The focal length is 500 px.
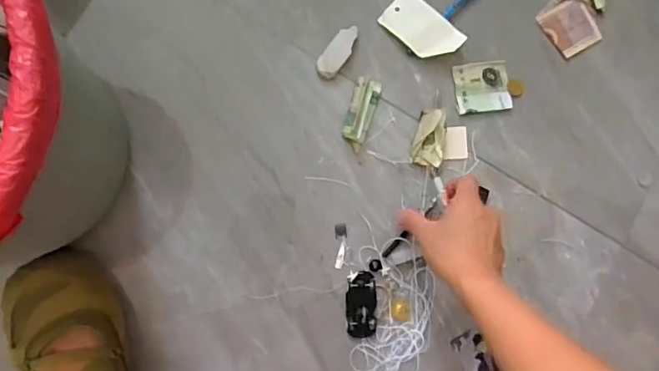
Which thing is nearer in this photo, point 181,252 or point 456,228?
point 456,228

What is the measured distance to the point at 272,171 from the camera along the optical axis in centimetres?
51.9

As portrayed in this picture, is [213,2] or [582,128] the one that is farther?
[582,128]

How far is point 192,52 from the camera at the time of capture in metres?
0.52

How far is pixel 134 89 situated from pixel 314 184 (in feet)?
0.67

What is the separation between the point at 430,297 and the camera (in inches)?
20.98

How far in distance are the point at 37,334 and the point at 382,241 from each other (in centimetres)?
33.4

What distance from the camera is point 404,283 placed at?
528 millimetres

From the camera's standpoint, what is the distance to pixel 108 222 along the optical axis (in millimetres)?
488

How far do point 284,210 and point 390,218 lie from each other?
113mm

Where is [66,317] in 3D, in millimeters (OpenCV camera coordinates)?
(-235, 117, 446)

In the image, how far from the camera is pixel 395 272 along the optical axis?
0.53m

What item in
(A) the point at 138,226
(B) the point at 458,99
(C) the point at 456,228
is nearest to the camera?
(C) the point at 456,228

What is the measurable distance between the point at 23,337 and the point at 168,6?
34.2 cm

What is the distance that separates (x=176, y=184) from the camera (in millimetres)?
505

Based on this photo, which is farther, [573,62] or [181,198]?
[573,62]

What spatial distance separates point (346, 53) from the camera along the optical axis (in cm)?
52.6

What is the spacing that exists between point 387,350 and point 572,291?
0.22m

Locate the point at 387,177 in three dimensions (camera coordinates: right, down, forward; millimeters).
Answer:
(62, -8, 533)

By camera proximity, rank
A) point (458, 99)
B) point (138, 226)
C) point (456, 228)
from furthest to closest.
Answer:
point (458, 99) → point (138, 226) → point (456, 228)

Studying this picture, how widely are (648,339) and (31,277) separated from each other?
2.103ft

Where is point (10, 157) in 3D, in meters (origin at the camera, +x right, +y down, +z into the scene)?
(-0.147, -0.013, 0.230)

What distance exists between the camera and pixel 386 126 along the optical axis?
539 millimetres
